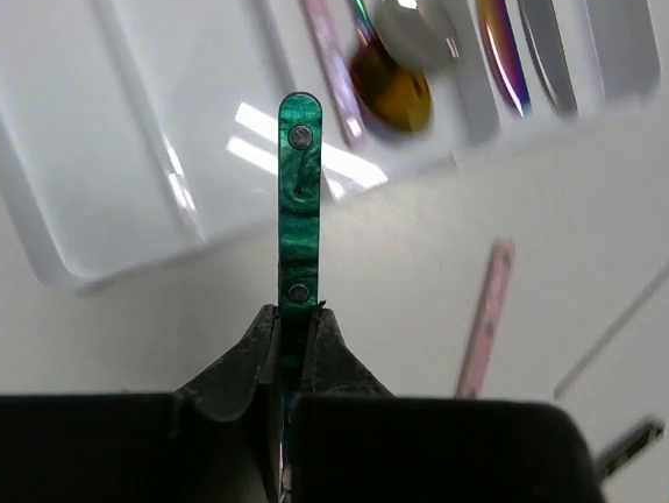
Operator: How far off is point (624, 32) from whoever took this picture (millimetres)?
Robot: That's 277 millimetres.
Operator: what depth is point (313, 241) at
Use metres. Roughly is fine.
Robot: Estimated at 0.13 metres.
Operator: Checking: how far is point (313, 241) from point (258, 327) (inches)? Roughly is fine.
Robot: Around 1 inch, point to point.
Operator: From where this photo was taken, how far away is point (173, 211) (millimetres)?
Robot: The depth is 263 millimetres.
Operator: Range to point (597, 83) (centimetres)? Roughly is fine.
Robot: It's roughly 30 centimetres from the lens.
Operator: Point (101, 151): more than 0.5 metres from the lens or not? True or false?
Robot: False.
